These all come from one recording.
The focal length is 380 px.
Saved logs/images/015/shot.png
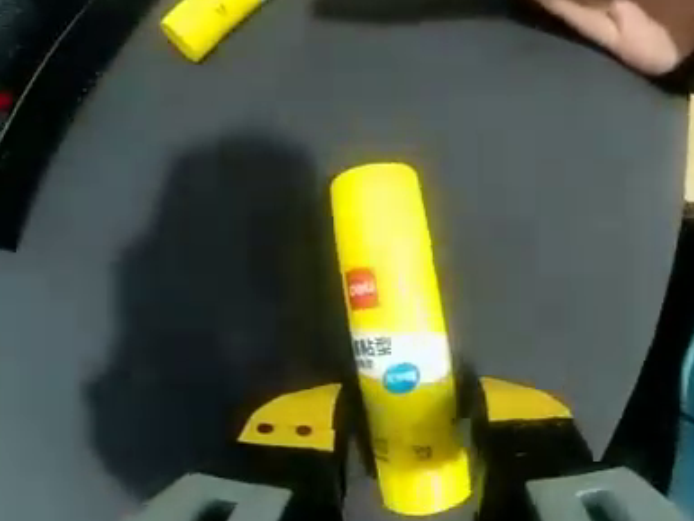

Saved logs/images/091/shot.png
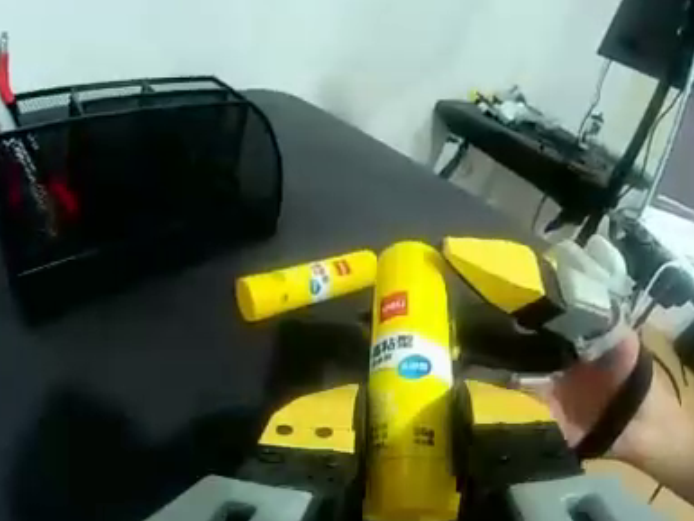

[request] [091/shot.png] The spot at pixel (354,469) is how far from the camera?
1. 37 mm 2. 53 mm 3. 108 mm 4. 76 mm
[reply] 4.
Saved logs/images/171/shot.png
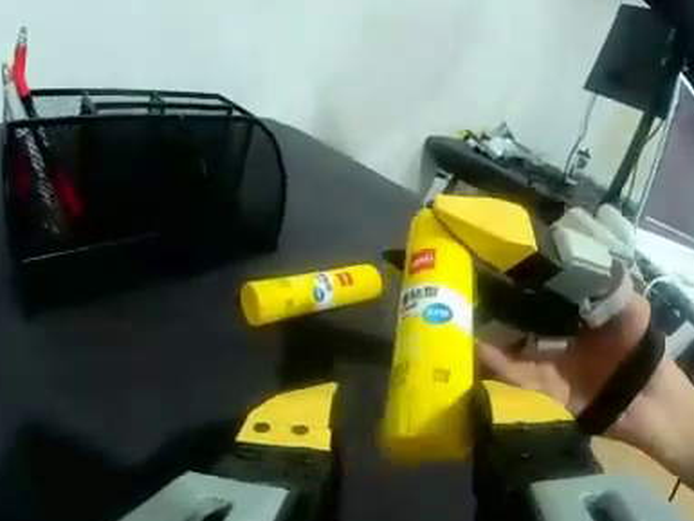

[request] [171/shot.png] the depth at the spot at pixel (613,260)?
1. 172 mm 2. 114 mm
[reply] 1.
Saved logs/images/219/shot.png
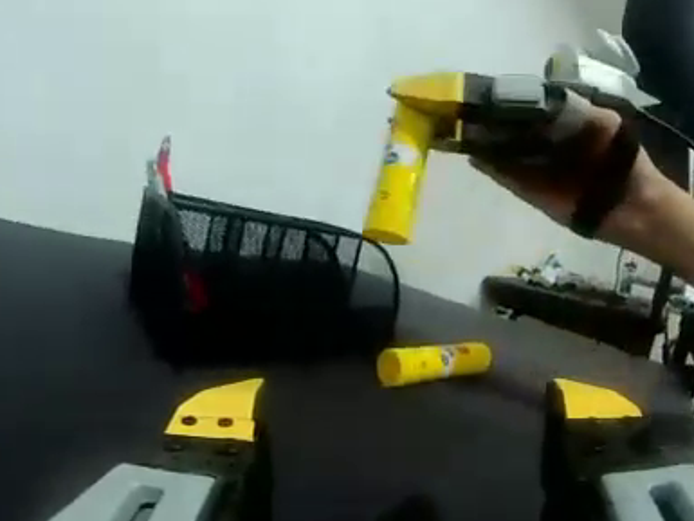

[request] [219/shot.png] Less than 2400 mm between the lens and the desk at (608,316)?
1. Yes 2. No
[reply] 1.
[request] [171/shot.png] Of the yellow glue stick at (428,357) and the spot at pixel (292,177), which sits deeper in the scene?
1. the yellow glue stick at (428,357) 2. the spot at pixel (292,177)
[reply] 2.
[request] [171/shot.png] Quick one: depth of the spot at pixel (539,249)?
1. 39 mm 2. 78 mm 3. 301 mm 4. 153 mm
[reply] 4.
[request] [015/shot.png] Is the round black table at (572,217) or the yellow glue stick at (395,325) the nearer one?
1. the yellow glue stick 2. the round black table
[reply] 1.
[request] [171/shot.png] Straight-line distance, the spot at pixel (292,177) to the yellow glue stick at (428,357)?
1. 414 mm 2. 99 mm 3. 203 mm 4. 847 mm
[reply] 1.
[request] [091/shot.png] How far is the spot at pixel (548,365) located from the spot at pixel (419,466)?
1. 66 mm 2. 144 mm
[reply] 2.
